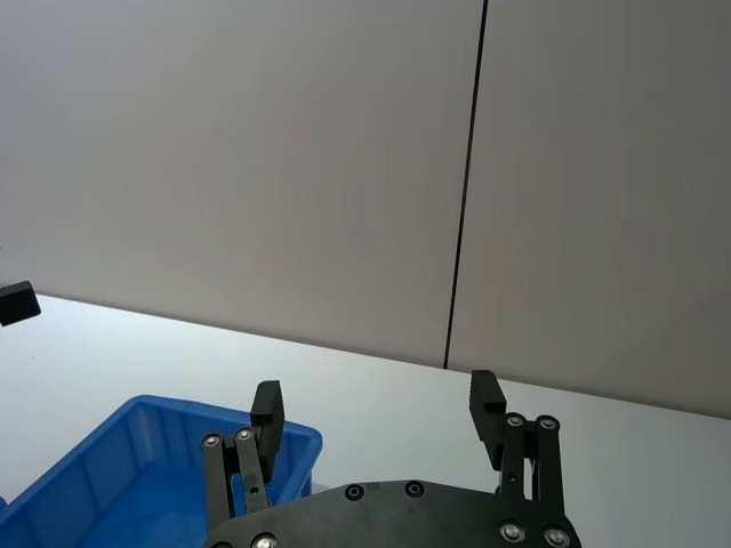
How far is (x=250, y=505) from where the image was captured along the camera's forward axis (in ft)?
0.41

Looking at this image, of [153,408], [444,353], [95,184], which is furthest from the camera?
[95,184]

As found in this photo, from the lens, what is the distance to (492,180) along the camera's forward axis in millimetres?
485

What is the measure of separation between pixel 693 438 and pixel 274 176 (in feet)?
1.82

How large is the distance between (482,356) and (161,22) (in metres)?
0.56

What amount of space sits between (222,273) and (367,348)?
23.0 cm

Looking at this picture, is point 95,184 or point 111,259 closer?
point 95,184

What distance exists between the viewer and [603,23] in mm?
405

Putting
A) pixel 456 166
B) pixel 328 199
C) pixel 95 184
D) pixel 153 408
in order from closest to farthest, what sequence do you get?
pixel 153 408, pixel 456 166, pixel 328 199, pixel 95 184

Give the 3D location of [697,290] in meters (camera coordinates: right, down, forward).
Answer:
(0.349, 0.016, 0.466)

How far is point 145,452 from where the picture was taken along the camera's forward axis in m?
0.40

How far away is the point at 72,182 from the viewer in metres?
0.64

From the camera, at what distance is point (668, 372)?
0.51 metres

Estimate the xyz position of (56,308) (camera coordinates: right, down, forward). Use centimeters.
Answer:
(-46.8, 5.2, 68.0)

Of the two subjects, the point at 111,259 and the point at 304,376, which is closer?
the point at 304,376

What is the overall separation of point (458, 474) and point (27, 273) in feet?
2.42

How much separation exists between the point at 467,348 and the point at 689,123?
329 millimetres

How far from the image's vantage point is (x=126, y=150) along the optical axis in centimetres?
60.1

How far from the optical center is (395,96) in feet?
1.58

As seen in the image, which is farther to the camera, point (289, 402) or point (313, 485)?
point (289, 402)

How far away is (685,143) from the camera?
1.381ft

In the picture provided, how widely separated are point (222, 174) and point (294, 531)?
1.751 feet

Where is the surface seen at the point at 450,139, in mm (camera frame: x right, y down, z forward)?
(93, -145, 482)
